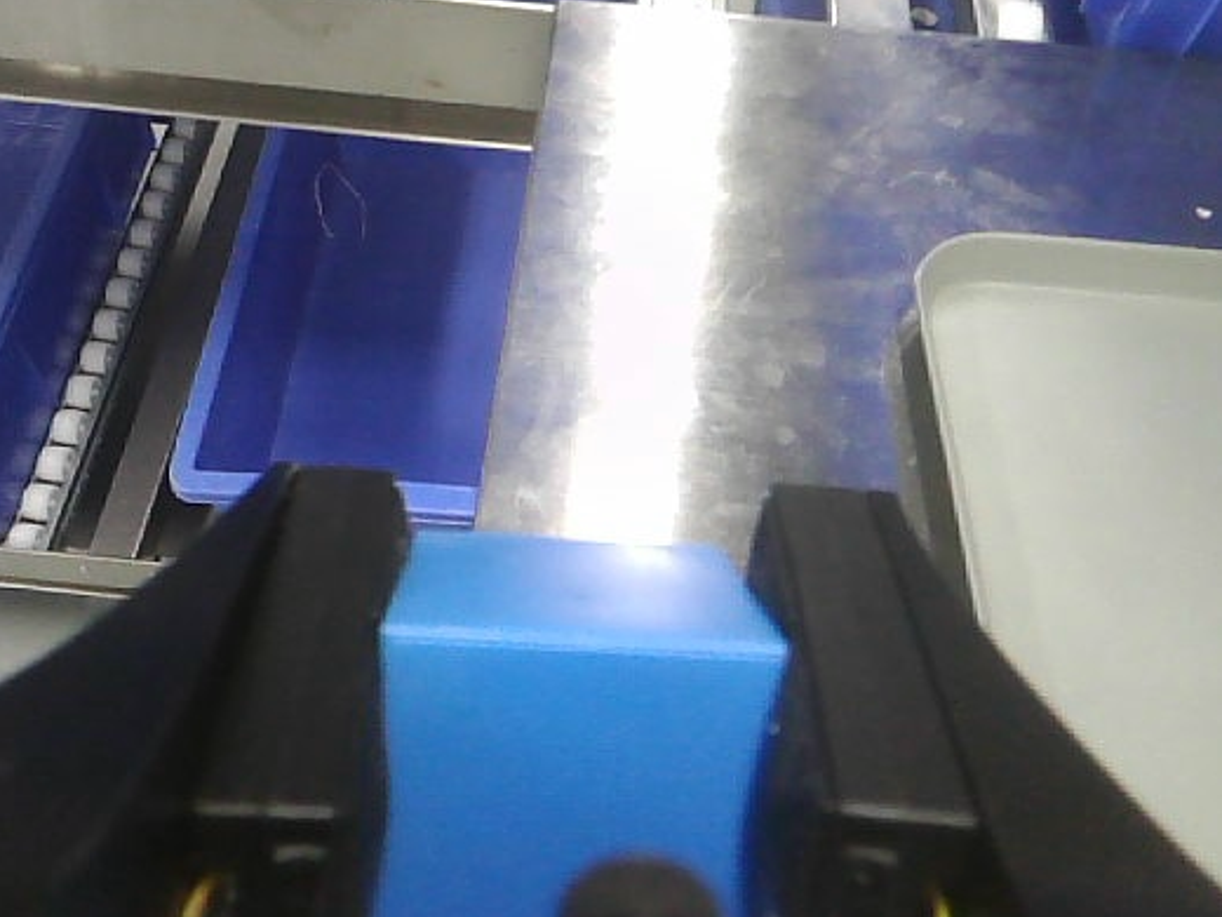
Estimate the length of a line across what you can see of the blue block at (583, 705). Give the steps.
Actual span ≈ 3.1 cm
Endpoints: (579, 873), (587, 544)
Span in pixels = √((587 − 579)² + (873 − 544)²) = 329 px
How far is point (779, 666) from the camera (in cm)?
9.2
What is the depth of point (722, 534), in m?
0.34
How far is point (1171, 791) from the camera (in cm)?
29.4
